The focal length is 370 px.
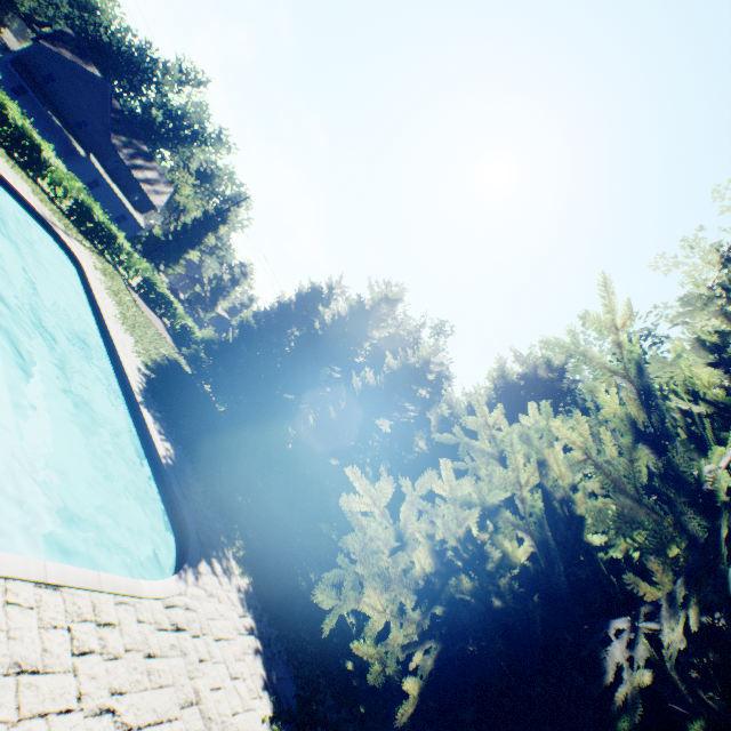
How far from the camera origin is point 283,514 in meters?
19.9

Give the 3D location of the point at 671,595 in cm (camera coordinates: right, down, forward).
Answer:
(245, 184, 293)

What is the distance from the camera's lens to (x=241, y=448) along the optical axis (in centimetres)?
2239

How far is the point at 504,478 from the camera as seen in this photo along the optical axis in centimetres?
416

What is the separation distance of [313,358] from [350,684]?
14458mm

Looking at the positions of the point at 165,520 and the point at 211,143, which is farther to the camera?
the point at 211,143

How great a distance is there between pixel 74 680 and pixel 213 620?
337 cm

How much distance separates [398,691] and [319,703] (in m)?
4.72

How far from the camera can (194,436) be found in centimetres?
1423

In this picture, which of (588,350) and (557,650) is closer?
(557,650)

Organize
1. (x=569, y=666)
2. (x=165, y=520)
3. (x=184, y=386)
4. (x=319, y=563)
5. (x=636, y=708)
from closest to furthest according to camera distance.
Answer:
(x=636, y=708)
(x=569, y=666)
(x=165, y=520)
(x=319, y=563)
(x=184, y=386)

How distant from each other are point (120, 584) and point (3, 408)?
7.77 m

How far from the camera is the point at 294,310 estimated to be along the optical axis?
84.5ft

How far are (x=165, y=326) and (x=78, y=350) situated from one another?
1704 centimetres

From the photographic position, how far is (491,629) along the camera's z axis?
3.88m

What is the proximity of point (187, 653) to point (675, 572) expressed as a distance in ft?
21.4

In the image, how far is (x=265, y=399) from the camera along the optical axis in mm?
21828

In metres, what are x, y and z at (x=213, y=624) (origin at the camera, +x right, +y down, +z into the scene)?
(-2.82, 4.79, 6.77)

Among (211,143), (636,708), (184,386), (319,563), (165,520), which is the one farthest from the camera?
(211,143)

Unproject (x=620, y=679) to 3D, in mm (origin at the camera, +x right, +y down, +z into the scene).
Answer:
(3610, 4433, 5168)

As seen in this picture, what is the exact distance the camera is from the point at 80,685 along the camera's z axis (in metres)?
3.84

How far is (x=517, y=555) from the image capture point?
4.06 meters

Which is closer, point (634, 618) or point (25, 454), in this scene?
point (634, 618)
